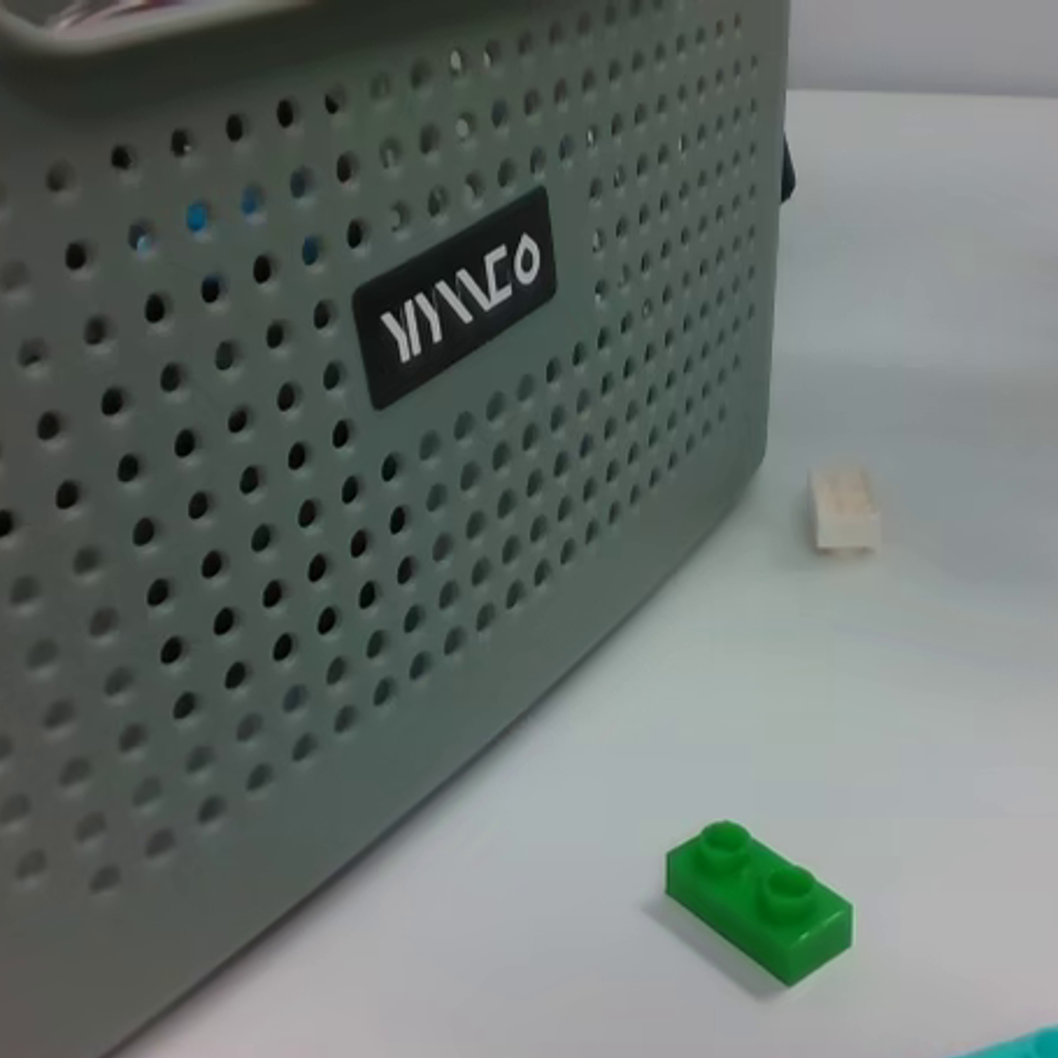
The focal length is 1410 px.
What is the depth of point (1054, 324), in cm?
51.7
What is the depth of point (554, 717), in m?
0.322
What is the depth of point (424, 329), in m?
0.246
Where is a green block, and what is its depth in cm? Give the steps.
Position in the image: (756, 901)
Edges: (687, 844), (833, 956)
Size in pixels = sqrt((833 - 687)**2 + (956 - 844)**2) = 184 px
Physical size ~ 3.2 cm
Distance from the camera = focal length * physical size / size in pixels = 1410 * 3.2 / 184 = 24.5 cm
